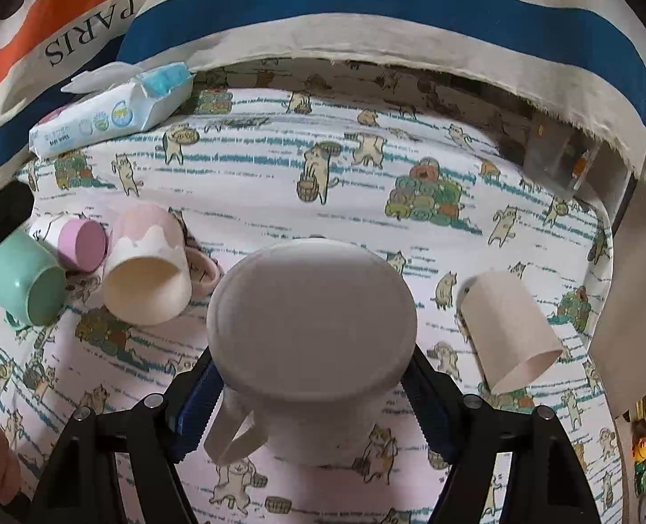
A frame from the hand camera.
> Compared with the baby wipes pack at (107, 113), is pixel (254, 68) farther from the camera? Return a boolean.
True
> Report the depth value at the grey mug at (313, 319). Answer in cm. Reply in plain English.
The depth of the grey mug at (313, 319) is 9.6 centimetres.
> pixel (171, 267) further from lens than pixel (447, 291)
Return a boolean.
False
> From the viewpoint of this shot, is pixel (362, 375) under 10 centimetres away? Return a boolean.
True
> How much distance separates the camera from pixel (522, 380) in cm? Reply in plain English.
The photo places pixel (522, 380) at a depth of 19.7 centimetres.
